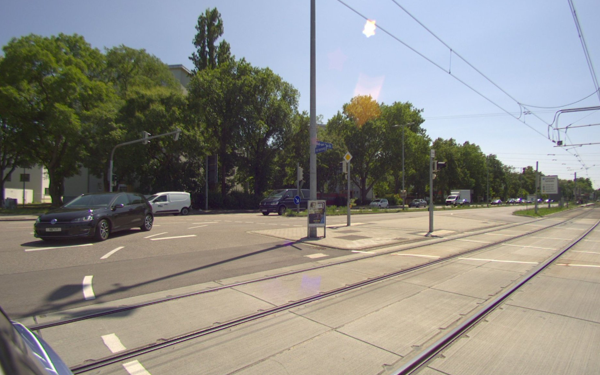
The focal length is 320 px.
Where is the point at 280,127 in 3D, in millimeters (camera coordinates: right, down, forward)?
(-2095, -6449, 35459)

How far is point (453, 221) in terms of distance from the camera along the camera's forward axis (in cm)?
2012

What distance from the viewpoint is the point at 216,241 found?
1009 centimetres

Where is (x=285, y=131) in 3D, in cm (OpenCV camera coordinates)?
(-167, -616, 3687)

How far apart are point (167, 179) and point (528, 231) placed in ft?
97.3

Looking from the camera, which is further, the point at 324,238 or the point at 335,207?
the point at 335,207

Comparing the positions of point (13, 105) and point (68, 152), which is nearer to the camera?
point (13, 105)

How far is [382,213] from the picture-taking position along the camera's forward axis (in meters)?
28.4

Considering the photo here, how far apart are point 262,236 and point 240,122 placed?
72.9 feet

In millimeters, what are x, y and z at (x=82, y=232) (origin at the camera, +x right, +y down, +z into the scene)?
(-6256, 1270, 9244)

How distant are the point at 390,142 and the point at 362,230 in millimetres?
41671

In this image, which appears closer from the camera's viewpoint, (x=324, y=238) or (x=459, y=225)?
(x=324, y=238)

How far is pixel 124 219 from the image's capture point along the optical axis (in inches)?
420

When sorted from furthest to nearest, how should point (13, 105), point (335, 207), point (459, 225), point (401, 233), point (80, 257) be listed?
point (335, 207) > point (13, 105) > point (459, 225) > point (401, 233) > point (80, 257)

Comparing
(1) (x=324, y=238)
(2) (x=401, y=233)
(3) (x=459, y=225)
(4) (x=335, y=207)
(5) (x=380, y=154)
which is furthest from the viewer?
(5) (x=380, y=154)

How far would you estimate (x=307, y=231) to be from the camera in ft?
41.9

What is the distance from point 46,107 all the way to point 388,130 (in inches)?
1830

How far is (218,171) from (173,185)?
5.94 meters

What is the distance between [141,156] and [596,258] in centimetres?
3197

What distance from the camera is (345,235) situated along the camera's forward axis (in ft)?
39.7

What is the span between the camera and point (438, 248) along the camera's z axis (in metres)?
9.55

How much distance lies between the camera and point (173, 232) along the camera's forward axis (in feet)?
39.3

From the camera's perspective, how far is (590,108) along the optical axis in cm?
2216
